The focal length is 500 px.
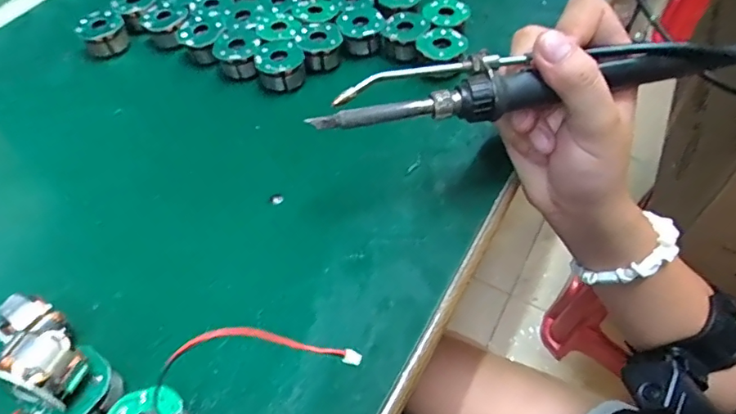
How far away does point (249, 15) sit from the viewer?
0.356m

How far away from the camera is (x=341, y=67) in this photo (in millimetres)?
350

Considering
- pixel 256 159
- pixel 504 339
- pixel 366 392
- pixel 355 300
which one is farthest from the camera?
pixel 504 339

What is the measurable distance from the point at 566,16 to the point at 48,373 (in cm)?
25.9

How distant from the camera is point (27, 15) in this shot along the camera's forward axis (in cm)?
40.2

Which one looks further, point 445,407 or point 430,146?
point 445,407

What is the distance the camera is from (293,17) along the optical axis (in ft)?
1.142

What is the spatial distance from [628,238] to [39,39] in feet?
1.427

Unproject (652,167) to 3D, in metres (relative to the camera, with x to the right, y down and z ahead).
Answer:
(0.609, -0.085, 1.043)

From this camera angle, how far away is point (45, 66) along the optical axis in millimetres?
368

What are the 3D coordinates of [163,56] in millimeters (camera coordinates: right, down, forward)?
(-149, -110, 364)

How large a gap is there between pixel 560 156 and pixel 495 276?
0.874m

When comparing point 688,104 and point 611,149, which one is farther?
point 688,104

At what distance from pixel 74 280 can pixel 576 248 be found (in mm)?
281

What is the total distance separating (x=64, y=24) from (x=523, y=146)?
364mm

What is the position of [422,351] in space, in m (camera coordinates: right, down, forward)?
(0.025, 0.066, 0.226)

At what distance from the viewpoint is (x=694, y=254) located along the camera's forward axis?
458 mm

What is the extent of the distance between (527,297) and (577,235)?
836 mm

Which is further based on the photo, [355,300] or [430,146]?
[430,146]

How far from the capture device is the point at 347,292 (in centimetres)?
24.6

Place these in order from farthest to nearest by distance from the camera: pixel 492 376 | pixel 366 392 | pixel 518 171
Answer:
pixel 492 376, pixel 518 171, pixel 366 392

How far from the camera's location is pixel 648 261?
27.3 centimetres

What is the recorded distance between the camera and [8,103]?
1.148 feet
